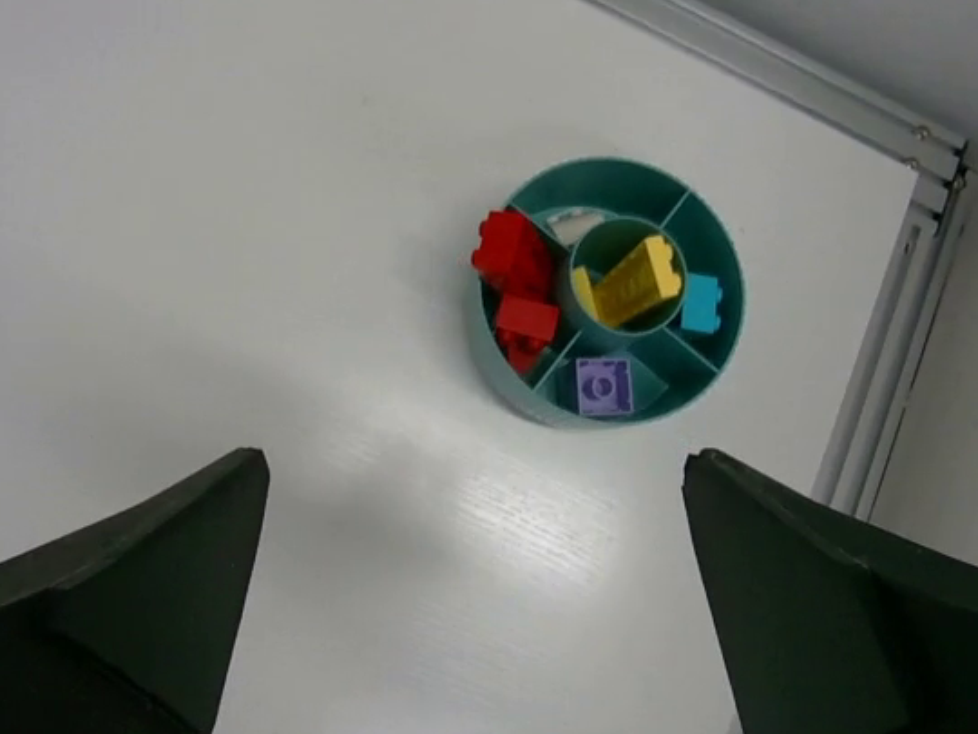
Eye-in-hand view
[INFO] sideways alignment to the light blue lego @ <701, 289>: 121 millimetres to the right.
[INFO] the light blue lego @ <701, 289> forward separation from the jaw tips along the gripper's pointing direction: 201 millimetres.
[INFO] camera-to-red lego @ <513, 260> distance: 349 millimetres.
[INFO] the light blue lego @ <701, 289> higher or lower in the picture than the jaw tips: Higher.
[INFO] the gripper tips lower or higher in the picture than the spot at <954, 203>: Lower.
